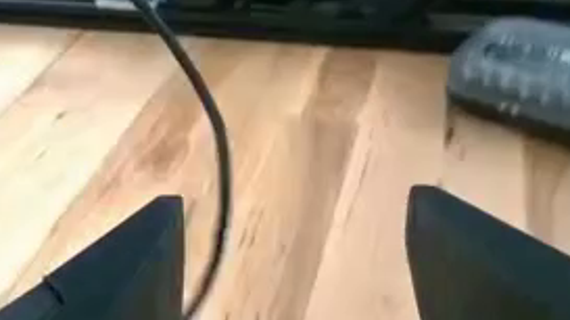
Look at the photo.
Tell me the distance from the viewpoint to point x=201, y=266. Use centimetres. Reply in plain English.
It's 32.0 centimetres away.
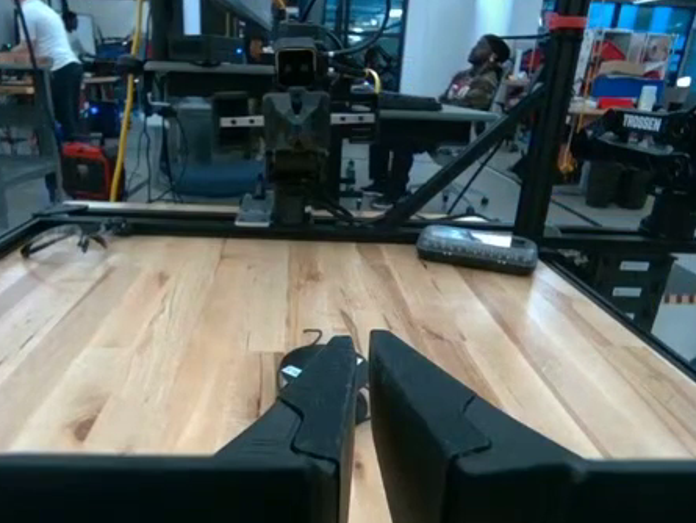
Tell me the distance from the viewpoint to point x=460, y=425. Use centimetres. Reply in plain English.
It's 6.6 centimetres away.
